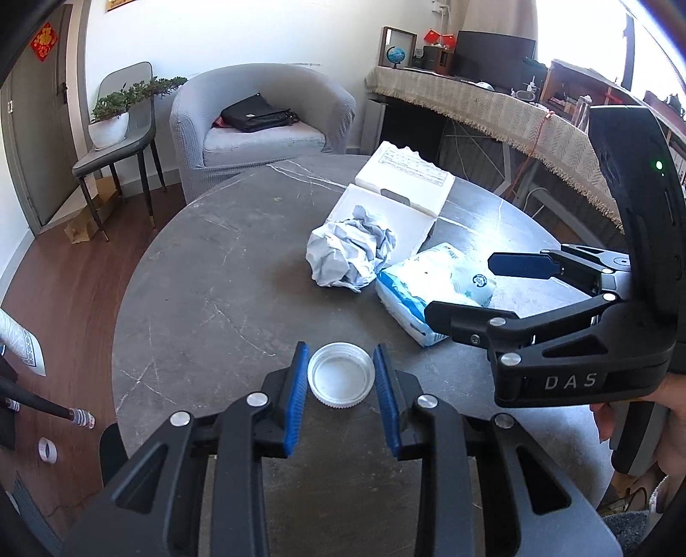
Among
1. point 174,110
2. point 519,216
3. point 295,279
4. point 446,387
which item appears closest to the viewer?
point 446,387

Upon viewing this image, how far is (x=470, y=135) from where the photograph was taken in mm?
1258

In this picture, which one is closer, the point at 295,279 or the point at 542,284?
the point at 295,279

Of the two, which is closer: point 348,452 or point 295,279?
point 348,452

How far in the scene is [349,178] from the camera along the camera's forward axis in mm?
295

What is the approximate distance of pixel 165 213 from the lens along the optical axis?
1.094 m

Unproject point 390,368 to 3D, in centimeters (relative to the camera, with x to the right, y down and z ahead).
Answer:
(1.9, 3.3, 9.8)

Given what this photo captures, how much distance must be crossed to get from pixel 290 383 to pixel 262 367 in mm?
50

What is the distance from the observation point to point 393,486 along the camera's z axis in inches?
3.71

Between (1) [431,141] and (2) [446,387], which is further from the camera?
(1) [431,141]

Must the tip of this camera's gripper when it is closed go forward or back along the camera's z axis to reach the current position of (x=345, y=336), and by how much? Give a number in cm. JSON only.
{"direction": "forward", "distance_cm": 2.0}

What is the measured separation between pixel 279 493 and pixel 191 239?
194 millimetres

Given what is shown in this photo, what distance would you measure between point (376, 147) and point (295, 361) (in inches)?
60.84

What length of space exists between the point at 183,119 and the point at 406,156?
2.714 feet

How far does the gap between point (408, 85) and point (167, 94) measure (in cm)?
126.7

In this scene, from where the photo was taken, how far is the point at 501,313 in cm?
9.7

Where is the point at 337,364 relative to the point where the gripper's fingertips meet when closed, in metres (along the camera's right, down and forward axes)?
(-0.001, 0.003, -0.011)

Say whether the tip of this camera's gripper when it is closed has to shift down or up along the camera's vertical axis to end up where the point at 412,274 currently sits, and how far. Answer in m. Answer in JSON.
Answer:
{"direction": "up", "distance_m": 0.041}

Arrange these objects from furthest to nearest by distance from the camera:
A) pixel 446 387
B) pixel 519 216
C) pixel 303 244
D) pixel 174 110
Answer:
1. pixel 174 110
2. pixel 519 216
3. pixel 303 244
4. pixel 446 387

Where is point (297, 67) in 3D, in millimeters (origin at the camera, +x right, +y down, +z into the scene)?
(-220, -1098, 991)

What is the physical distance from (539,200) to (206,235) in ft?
3.981

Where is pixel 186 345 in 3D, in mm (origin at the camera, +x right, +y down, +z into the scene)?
(-90, 36, 132)

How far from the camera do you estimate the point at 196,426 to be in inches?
2.53

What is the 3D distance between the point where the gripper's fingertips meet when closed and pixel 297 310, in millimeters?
43

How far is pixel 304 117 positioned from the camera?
1032mm

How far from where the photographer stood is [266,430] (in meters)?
0.068

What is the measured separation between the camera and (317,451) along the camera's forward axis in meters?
0.104
